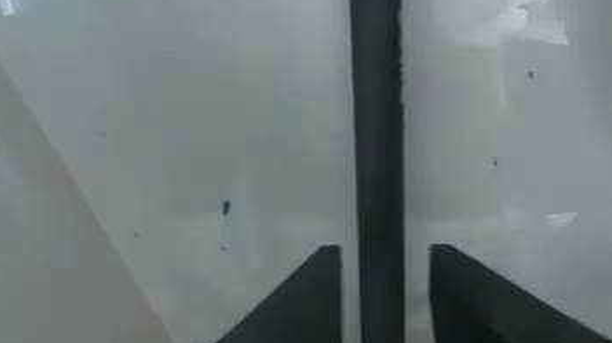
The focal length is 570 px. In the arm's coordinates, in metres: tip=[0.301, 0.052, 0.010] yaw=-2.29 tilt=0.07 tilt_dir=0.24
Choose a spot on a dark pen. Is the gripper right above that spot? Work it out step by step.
Dark pen: pixel (372, 112)
Where the gripper would land: (384, 237)
Error right in the picture ≈ -0.003 m
Error up in the picture ≈ 0.028 m
Picture right, in the arm's axes = (cos(yaw), sin(yaw)) = (cos(-2.29), sin(-2.29)) = (-0.659, -0.752)
Picture up, in the arm's axes = (-sin(yaw), cos(yaw)) = (0.752, -0.659)
Move = error right × picture right + error up × picture up = -0.003 × (-0.659, -0.752) + 0.028 × (0.752, -0.659) = (0.023, -0.016) m
Goal = tip + move = (0.301, 0.052) + (0.023, -0.016) = (0.324, 0.036) m
Length of the move = √(0.023² + (-0.016)²) = 0.028 m
Lined up (within 0.02 m)? 0.028 ≥ 0.02, so no
